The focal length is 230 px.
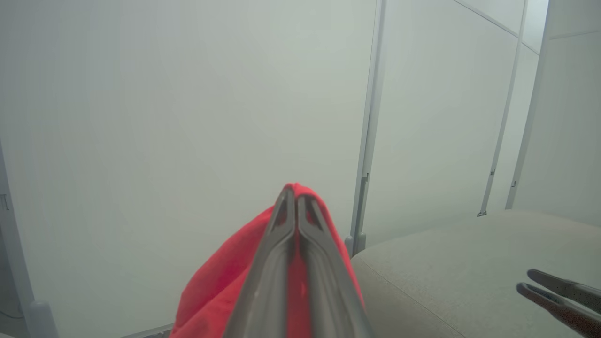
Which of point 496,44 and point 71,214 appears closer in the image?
point 71,214

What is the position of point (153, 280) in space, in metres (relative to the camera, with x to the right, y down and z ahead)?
(-0.411, 0.281, 0.625)

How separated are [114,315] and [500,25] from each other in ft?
6.524

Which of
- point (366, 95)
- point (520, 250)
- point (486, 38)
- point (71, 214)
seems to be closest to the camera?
point (71, 214)

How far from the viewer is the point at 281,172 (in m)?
0.746

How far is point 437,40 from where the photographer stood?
92.8cm

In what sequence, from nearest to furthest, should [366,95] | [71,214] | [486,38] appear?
[71,214]
[366,95]
[486,38]

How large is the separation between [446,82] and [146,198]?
1.249 meters

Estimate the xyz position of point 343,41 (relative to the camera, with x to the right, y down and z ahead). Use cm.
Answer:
(14.0, -45.1, 73.5)

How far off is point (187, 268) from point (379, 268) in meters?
0.540

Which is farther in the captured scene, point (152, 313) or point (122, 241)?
point (152, 313)

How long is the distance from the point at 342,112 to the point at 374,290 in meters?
0.569

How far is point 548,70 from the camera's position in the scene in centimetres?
108.0

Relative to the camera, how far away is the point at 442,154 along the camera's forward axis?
1148 millimetres

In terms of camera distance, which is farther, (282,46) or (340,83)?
(340,83)

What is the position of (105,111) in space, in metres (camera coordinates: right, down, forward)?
(-0.434, -0.152, 0.492)

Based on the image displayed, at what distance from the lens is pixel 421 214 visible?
47.16 inches

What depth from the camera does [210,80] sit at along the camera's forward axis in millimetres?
581

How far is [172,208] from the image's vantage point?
1.994ft

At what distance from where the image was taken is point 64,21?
1.379ft

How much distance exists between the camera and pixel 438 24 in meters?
0.909

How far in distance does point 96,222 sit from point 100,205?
0.043 meters

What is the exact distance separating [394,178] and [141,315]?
1039 mm
